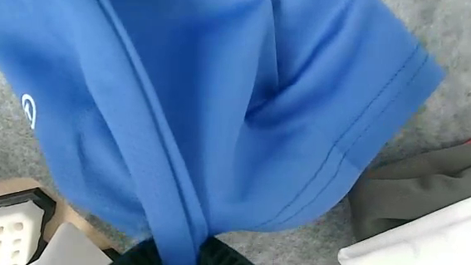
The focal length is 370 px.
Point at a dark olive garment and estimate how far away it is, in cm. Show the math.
Location: (404, 192)
Edges: (401, 160), (423, 215)
Size in the image = sqrt((423 - 401)^2 + (215 - 160)^2) = 59 px
Physical size: about 3.2 cm
Distance from the camera = focal length * physical size / size in the image = 370 * 3.2 / 59 = 20.1 cm
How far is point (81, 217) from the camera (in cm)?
21.1
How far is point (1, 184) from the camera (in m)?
0.20
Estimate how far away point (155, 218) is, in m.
0.12
